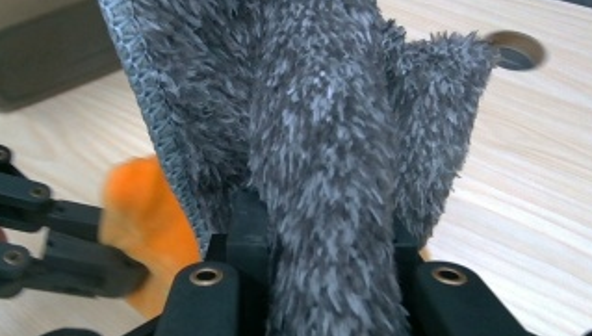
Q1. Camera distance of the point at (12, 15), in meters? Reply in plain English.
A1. 0.268 m.

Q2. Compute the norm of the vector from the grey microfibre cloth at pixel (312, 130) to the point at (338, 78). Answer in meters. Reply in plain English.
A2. Around 0.012 m, point to point.

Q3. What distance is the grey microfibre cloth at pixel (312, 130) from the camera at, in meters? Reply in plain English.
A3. 0.079 m.

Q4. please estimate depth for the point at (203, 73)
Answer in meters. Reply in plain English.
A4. 0.094 m or so.

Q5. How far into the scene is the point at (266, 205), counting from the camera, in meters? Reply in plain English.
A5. Around 0.083 m.

